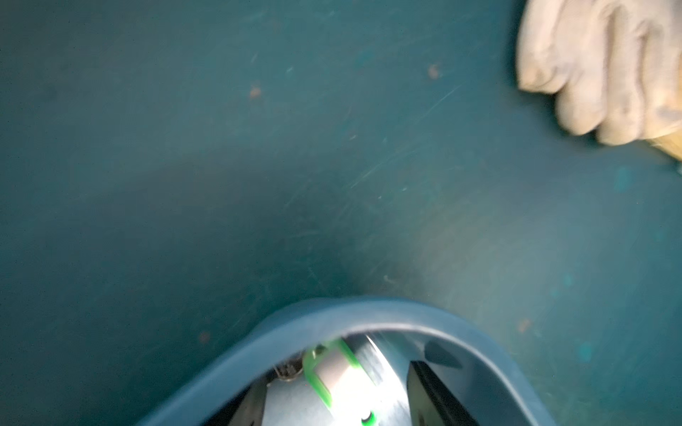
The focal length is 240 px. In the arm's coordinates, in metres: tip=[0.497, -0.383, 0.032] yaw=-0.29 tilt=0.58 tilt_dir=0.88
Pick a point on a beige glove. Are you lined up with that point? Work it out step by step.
Beige glove: at (597, 50)
Where the gripper would land: (330, 344)
Error right in the picture ~ 0.156 m
Error up in the picture ~ 0.147 m
Picture right, in the arm's axes = (cos(yaw), sin(yaw)) = (cos(-0.29), sin(-0.29)) = (0.958, -0.286)
Picture up, in the arm's axes = (-sin(yaw), cos(yaw)) = (0.286, 0.958)
Move = error right * picture right + error up * picture up = 0.156 * (0.958, -0.286) + 0.147 * (0.286, 0.958) = (0.191, 0.096) m
New position = tip + move = (0.497, -0.383) + (0.191, 0.096) = (0.688, -0.287) m
Length of the move = sqrt(0.191**2 + 0.096**2) = 0.214 m
Lined up (within 0.02 m)? 0.214 >= 0.02, so no
